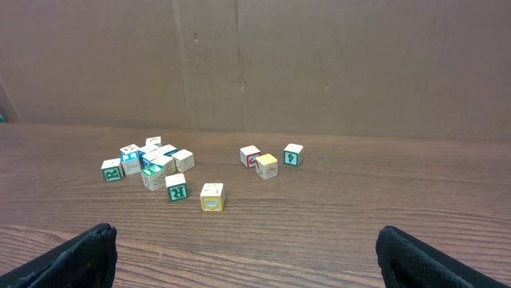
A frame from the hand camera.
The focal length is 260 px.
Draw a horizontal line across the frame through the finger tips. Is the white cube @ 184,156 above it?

yes

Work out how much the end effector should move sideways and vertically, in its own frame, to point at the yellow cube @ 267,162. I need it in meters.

right 0.022, down 0.144

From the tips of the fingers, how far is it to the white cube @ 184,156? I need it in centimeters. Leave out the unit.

41.0

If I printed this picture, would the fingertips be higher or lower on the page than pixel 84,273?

higher

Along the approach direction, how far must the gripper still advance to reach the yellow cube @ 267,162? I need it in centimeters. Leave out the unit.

31.8

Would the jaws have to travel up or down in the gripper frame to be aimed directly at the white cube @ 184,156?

down

